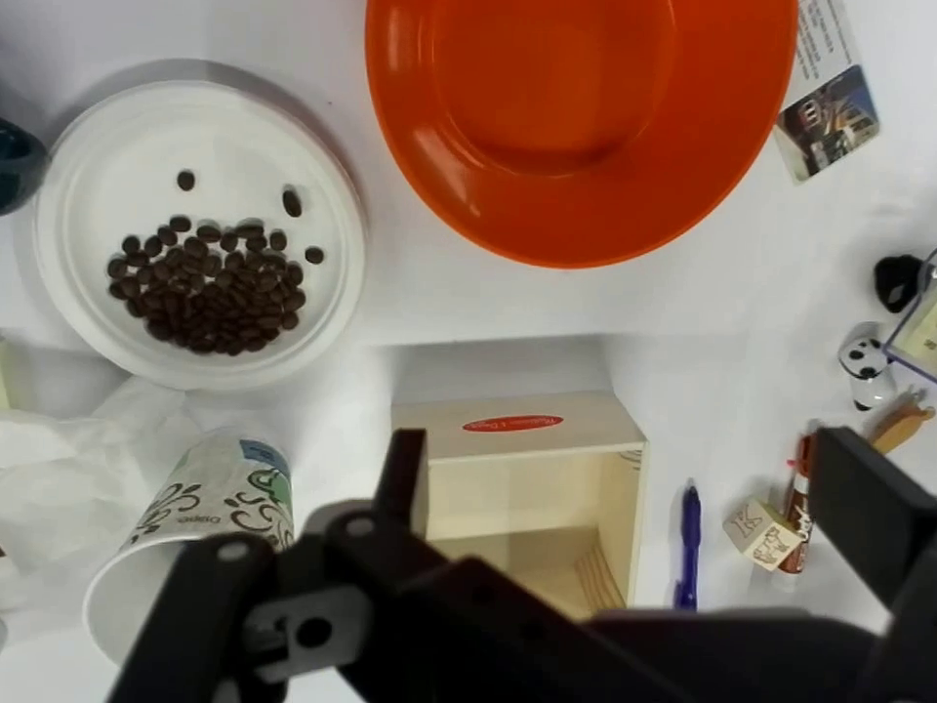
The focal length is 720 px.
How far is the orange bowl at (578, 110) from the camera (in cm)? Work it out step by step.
Real span: about 16.0 cm
Edges: (384, 134), (768, 134)
Apparent span = 768 - 384 = 384 px
Depth = focal length * real span / apparent span = 720 * 16.0 / 384 = 30.0 cm
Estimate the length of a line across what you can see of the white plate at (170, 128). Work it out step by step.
Real span: about 14.9 cm
Edges: (146, 377), (256, 98)
Apparent span = sqrt((256 - 146)^2 + (377 - 98)^2) = 300 px
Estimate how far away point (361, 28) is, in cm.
31.7
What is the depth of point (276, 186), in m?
0.338
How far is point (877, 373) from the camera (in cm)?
41.9
